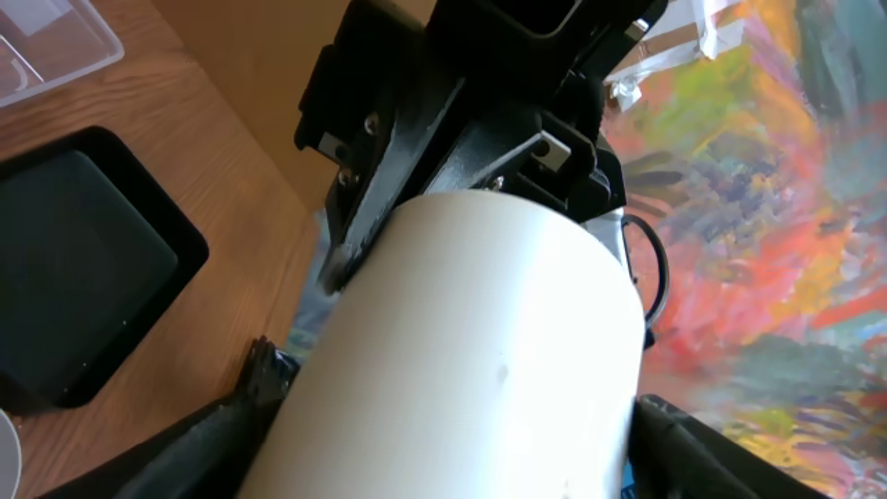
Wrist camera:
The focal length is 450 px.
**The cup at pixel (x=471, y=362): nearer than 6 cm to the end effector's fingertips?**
yes

